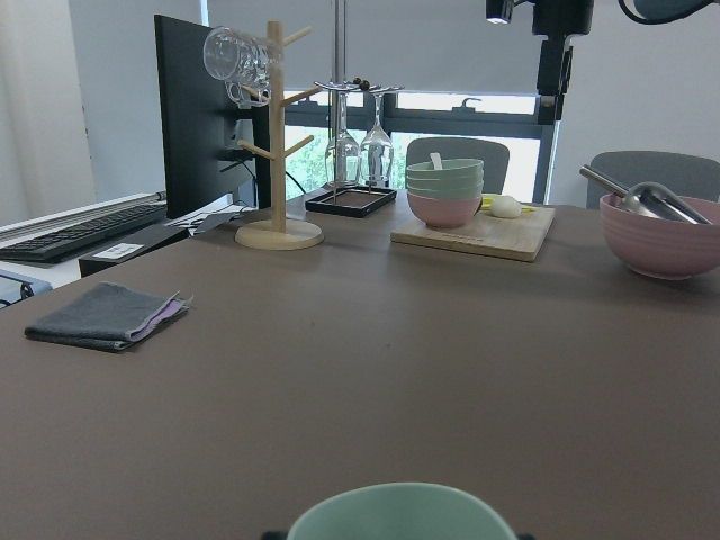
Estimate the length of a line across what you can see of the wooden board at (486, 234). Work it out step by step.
Actual span ≈ 26.1 cm
Edges: (392, 234), (545, 234)
Span in pixels = 545 - 392 = 153 px
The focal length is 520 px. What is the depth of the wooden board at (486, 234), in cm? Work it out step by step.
Depth = focal length * actual span / span in pixels = 520 * 26.1 / 153 = 88.7 cm
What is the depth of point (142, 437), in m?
0.395
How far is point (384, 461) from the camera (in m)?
0.376
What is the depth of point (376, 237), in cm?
90.9
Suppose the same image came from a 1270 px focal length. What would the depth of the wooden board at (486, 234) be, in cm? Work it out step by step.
Depth = focal length * actual span / span in pixels = 1270 * 26.1 / 153 = 216.6 cm
